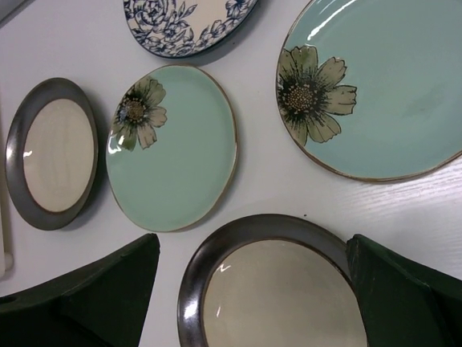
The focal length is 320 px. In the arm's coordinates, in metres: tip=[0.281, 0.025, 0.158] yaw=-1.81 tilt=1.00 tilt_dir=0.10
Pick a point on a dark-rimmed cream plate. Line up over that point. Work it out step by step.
Dark-rimmed cream plate: at (276, 312)
Going straight down, the gripper lands at: (329, 228)
Error right in the picture ≈ -0.062 m
Error up in the picture ≈ -0.088 m
Picture right, in the arm's axes = (cos(yaw), sin(yaw)) = (cos(-1.81), sin(-1.81)) = (-0.237, -0.972)
Picture up, in the arm's axes = (-sin(yaw), cos(yaw)) = (0.972, -0.237)
Move = error right · picture right + error up · picture up = -0.062 · (-0.237, -0.972) + (-0.088) · (0.972, -0.237) = (-0.071, 0.081) m
Target = tip + move = (0.281, 0.025) + (-0.071, 0.081) = (0.210, 0.106) m
Length of the move = √((-0.071)² + 0.081²) = 0.108 m
Lined up before moving (within 0.02 m)? 0.108 ≥ 0.02, so no
